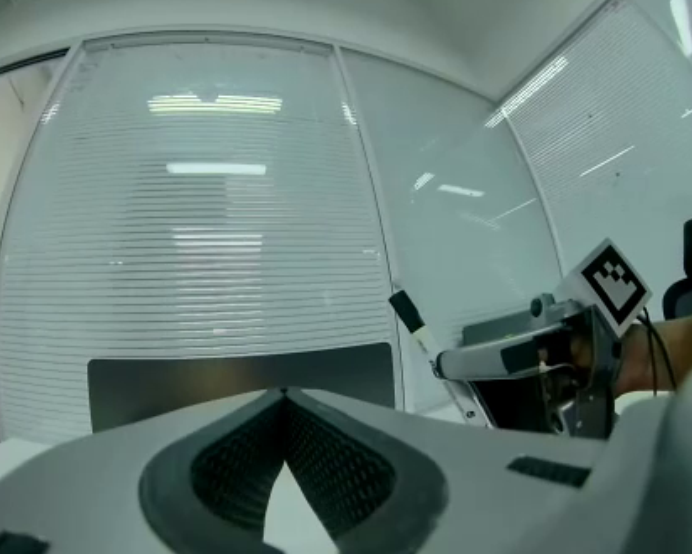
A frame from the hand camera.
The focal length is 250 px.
Give me the direct distance from the surface at (239, 422) to the surface at (313, 333). (in inches)
Answer: About 24.3 in.
How far is the surface at (279, 366) from me, looking through this camera (inches)?
Answer: Approximately 23.1 in.
How far does the camera sit from the surface at (153, 314) (inches)?
Answer: About 20.0 in.
Kindly provide the distance between the surface at (153, 314) and the surface at (279, 366). (in inches)
Answer: That's roughly 13.7 in.
Has the surface at (403, 303) got more than 5.1 in of space between it and the camera?
Answer: yes
What distance is the surface at (239, 422) from the camera at (inches)?
Answer: I'd estimate 2.8 in.
Let me know the depth of the surface at (167, 41). (in inches)
Answer: Depth: 26.3 in.
What depth does the camera see the surface at (313, 333) at (inches)?
Answer: It's roughly 26.7 in from the lens.
